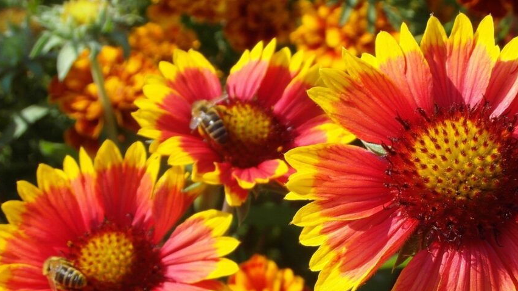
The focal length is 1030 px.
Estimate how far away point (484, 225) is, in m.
0.27
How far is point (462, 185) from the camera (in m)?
0.27
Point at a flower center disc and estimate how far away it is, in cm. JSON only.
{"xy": [458, 173], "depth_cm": 26.7}
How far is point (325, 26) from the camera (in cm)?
39.2
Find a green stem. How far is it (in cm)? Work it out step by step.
Position in the image: (104, 100)
Edge pixels: (93, 56), (115, 142)
Apparent size = sqrt((115 - 93)**2 + (142 - 56)**2) = 89 px
True size ~ 3.0 cm
Distance = focal length * true size / apparent size = 1030 * 3.0 / 89 = 34.7 cm
